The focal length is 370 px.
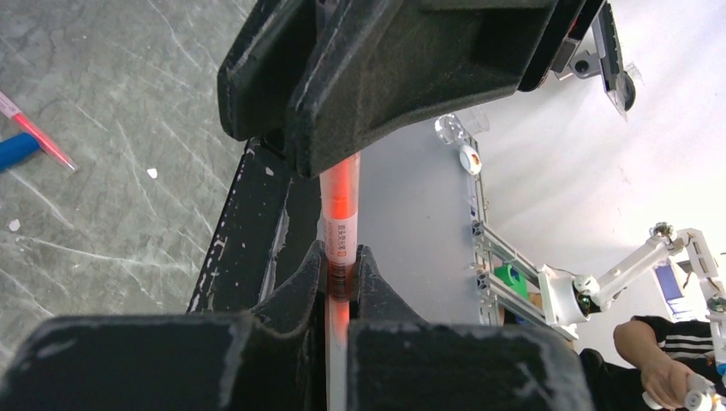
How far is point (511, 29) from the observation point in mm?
97

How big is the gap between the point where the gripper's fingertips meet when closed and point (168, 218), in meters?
0.252

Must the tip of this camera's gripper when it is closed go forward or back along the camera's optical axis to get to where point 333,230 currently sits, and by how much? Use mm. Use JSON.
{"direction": "back", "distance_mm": 45}

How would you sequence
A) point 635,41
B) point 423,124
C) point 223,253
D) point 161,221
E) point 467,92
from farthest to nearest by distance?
point 635,41 > point 423,124 > point 223,253 > point 161,221 > point 467,92

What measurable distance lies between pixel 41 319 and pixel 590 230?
194.7 cm

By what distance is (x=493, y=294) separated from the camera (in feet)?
2.365

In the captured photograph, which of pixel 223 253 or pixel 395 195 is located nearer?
pixel 223 253

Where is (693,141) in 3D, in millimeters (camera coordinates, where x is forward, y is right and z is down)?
(1191, 1081, -215)

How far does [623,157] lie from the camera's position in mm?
1278

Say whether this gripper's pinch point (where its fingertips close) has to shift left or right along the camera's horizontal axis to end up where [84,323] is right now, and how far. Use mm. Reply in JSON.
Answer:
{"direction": "left", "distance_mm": 20}

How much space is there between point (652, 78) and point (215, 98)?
1.129m

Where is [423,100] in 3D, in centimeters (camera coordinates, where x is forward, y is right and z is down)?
(8.7, 1.4, -2.5)

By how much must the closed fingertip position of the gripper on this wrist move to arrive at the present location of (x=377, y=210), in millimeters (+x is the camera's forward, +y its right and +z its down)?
(414, 29, -14)

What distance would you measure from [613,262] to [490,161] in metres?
1.170

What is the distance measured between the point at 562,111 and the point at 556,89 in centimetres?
10.6

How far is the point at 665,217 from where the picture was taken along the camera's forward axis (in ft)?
5.189

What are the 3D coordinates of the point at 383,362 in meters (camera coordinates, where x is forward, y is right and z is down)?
(0.032, 0.002, 0.013)

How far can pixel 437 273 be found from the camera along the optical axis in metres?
0.624

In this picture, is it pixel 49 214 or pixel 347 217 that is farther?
pixel 49 214

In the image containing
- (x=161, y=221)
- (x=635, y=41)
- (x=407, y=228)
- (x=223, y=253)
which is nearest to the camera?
(x=161, y=221)

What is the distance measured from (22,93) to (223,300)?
23.0 centimetres

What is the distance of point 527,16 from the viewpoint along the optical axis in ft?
0.309

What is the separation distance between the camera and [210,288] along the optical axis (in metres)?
0.339

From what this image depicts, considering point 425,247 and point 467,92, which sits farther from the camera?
point 425,247

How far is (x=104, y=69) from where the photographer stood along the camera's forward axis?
341mm

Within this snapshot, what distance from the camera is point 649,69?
0.960 metres

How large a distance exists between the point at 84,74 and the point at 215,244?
19.0 centimetres
